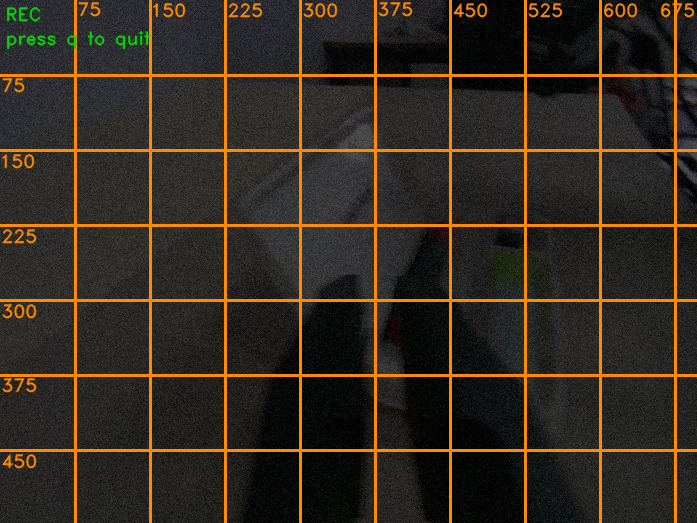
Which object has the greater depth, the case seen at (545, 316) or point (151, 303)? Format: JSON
{"answer": "point (151, 303)"}

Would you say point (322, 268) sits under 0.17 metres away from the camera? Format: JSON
{"answer": false}

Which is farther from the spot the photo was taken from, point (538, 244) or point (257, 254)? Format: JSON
{"answer": "point (538, 244)"}

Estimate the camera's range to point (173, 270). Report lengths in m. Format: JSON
{"answer_m": 0.328}

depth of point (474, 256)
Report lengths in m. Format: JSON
{"answer_m": 0.311}

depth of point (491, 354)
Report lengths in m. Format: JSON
{"answer_m": 0.070}

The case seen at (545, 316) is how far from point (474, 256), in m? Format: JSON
{"answer_m": 0.078}

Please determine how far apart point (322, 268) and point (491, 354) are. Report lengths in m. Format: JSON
{"answer_m": 0.150}

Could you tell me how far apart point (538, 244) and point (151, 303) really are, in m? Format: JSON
{"answer_m": 0.275}

